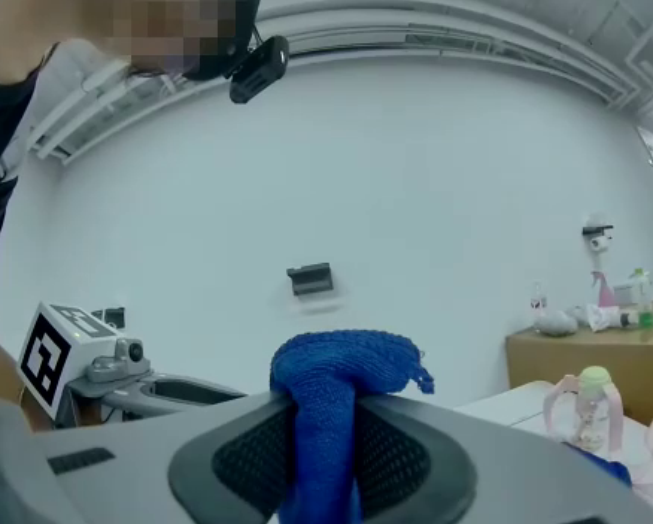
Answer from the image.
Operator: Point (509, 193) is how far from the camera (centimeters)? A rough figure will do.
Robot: 101 cm
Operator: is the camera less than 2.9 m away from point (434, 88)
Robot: Yes
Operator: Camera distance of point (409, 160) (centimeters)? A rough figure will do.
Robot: 109 cm
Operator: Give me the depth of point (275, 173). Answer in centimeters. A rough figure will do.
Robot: 111 cm
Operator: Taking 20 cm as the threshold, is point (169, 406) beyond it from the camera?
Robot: No
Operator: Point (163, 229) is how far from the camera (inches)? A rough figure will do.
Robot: 43 in
